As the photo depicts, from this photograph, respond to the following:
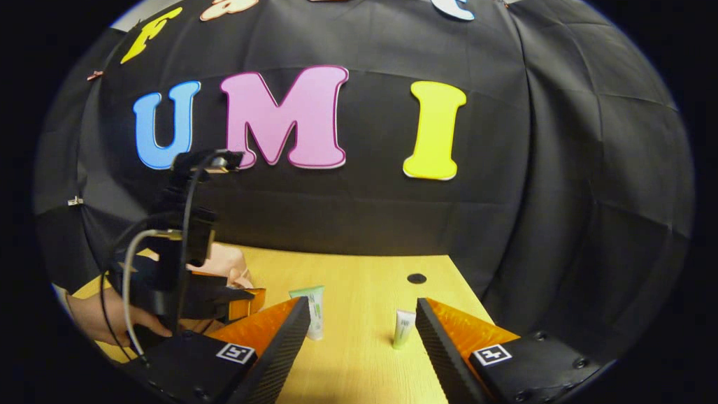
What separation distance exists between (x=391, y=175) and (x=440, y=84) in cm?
32.3

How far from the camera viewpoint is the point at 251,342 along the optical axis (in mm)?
78

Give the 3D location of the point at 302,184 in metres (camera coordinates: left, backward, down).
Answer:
(0.148, -0.570, -0.053)

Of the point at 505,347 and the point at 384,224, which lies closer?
the point at 505,347

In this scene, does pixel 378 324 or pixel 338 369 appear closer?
pixel 338 369

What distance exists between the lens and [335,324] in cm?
39.1

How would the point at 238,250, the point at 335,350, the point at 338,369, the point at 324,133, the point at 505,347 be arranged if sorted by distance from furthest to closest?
the point at 324,133 → the point at 238,250 → the point at 335,350 → the point at 338,369 → the point at 505,347

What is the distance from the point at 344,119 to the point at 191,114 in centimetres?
45.9

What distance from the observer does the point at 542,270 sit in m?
0.516

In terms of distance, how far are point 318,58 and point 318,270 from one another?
65.7 cm

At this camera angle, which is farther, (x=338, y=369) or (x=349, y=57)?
(x=349, y=57)

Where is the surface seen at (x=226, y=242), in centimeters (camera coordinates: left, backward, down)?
(45.1, -65.7, 15.8)

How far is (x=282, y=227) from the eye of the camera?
2.059ft

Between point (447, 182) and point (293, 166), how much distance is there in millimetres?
419

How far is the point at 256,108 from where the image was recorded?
48.3 centimetres

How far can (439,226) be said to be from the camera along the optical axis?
636mm

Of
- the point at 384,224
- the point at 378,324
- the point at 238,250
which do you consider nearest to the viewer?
the point at 378,324

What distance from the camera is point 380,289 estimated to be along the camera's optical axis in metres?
0.517

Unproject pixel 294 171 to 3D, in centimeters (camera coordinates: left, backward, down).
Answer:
(16.6, -55.6, -8.9)

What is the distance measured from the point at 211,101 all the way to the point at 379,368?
0.805m

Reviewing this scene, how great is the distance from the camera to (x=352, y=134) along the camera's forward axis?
53.2 cm

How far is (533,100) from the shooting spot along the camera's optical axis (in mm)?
515

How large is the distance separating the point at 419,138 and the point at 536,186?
448mm
